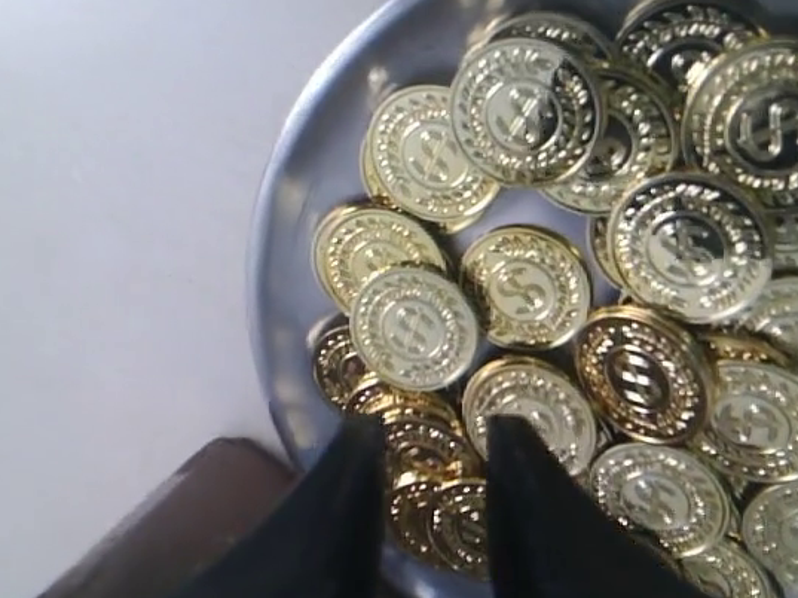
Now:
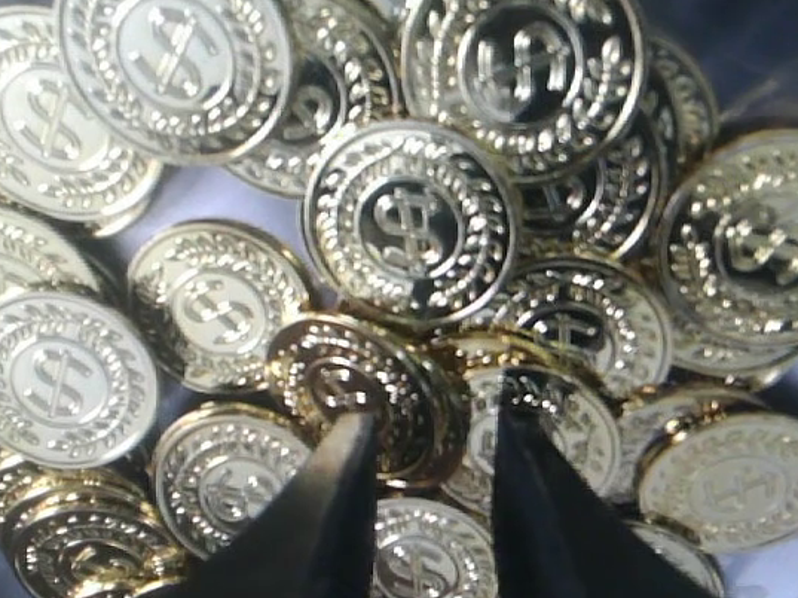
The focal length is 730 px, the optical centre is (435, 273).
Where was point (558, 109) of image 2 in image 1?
out of view
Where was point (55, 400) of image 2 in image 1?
[409, 342]
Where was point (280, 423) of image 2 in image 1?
[560, 374]
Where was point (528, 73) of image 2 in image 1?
[780, 134]
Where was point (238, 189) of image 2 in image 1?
[545, 205]
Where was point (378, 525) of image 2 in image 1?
[628, 461]
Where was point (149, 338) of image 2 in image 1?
[473, 305]
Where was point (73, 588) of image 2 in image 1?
[399, 477]
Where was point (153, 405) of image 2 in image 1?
[472, 352]
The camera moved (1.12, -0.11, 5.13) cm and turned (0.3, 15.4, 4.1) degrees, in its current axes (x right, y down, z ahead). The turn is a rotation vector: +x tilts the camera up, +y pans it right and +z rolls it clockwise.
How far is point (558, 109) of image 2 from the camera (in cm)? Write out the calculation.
Same point in image 1: out of view, so can't triangulate
Depth: about 10.4 cm
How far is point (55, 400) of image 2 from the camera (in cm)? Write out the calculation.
Same point in image 1: (409, 342)
Lens distortion: small
With the camera's turn undone = (409, 342) rotated by (-0.3, -15.4, -4.1) degrees = (211, 358)
Parallax in x = 211 - 55 = 156 px
Pixels from centre = 211 - 435 = -224 px
Depth = (focal length * move right - pixels from centre * move ahead) / parallax = (730 * 1.12 - (-224) * 5.13) / 156 = (817.6 - (-1149.12)) / 156 = 1966.72 / 156 = 12.6 cm
